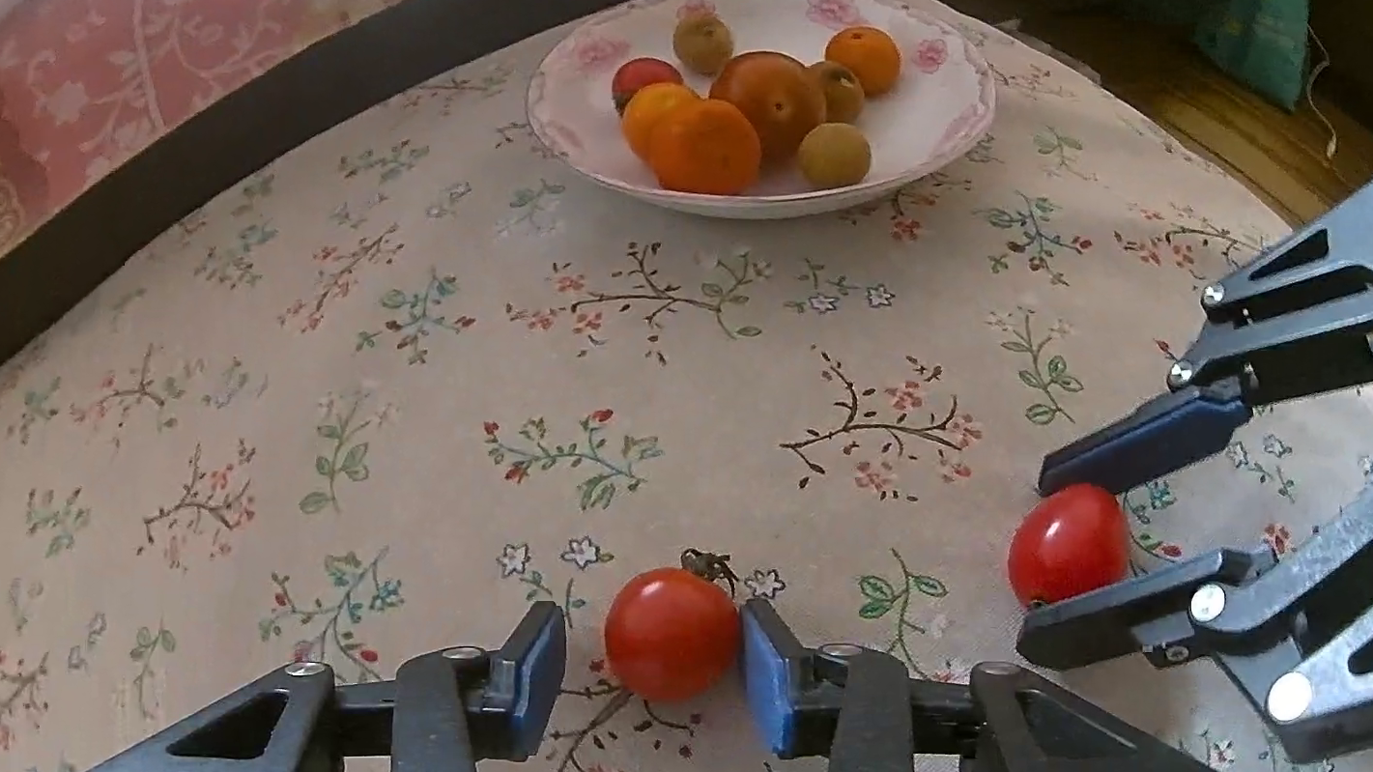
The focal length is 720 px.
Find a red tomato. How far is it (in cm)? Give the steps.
Position in the image: (671, 628)
Edges: (672, 568), (672, 700)
Apparent size = 700 - 568 = 132 px
Real size ≈ 2.8 cm
Depth = focal length × real size / apparent size = 720 × 2.8 / 132 = 15.3 cm
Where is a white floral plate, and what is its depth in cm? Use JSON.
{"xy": [939, 109], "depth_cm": 24.7}
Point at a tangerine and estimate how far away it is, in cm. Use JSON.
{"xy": [703, 148], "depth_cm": 21.3}
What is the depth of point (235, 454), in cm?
22.0
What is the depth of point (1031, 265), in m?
0.223
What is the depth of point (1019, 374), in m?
0.200
